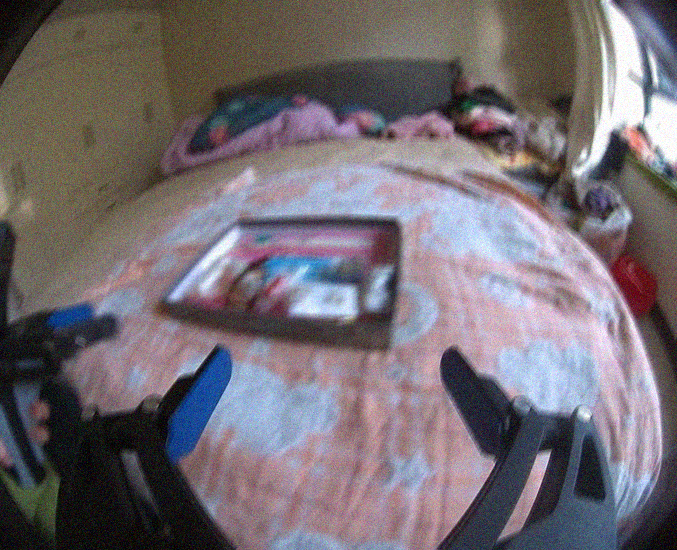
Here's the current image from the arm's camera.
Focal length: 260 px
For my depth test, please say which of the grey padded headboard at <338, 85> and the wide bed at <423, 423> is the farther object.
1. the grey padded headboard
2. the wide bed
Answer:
1
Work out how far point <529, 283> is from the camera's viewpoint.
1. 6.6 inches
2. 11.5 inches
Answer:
2
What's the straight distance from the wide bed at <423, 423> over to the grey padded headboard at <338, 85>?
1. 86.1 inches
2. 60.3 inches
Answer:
1
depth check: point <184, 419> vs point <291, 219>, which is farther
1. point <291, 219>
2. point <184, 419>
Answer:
1
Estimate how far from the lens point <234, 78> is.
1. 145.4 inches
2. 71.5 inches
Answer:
2
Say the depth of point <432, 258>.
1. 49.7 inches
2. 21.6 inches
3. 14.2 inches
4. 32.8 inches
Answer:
3
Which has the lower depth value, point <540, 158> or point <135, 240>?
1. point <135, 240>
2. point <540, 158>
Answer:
1
